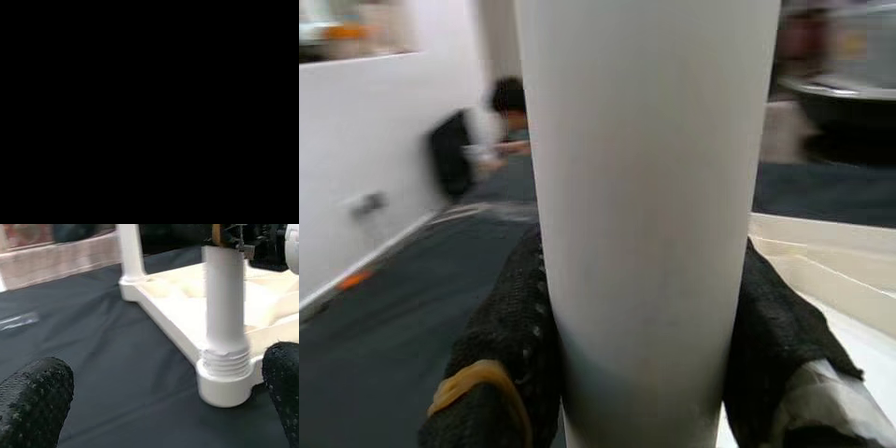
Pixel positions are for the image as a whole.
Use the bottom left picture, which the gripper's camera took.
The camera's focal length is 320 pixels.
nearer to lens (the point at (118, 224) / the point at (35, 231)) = point at (118, 224)
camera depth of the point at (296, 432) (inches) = 3.3
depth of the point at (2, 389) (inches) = 2.9
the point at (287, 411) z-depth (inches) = 3.4
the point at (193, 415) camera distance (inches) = 11.5
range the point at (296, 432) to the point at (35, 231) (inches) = 46.3
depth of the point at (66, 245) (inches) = 44.1
